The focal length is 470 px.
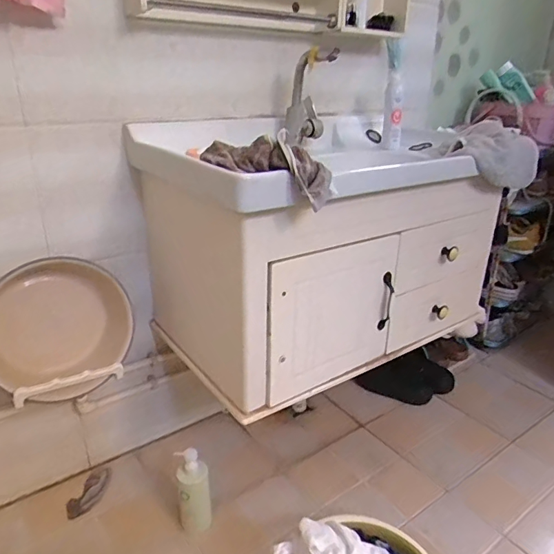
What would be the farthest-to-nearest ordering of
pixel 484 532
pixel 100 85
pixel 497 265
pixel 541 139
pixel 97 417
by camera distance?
1. pixel 497 265
2. pixel 541 139
3. pixel 97 417
4. pixel 484 532
5. pixel 100 85

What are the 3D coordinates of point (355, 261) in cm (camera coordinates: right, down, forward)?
(15.5, -3.0, 91.1)

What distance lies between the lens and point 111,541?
3.525 ft

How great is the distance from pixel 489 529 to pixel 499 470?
37.8cm

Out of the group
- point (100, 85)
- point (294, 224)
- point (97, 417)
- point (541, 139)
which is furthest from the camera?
point (541, 139)

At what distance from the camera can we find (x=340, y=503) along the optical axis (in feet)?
3.905

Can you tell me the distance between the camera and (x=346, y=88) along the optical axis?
132.9 centimetres

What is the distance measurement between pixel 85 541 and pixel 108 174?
841mm

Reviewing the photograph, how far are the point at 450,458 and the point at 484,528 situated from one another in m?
0.379

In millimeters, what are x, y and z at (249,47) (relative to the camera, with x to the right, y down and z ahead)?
(-64, -538, 1094)

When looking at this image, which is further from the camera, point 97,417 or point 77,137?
point 97,417

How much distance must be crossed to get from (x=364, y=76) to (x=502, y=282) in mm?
980

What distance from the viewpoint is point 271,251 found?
2.566ft

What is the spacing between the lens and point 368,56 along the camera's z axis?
1.335m

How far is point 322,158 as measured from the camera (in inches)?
53.00

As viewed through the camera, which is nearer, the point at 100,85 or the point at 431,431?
the point at 100,85

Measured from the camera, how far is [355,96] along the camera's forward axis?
4.423 ft

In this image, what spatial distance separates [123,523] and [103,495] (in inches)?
3.77

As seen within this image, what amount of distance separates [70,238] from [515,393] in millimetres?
1496

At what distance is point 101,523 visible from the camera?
1113mm

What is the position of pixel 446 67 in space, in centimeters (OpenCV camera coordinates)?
(55.8, -69.1, 153.3)

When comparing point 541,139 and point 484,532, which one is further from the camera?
point 541,139

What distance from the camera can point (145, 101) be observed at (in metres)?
1.011
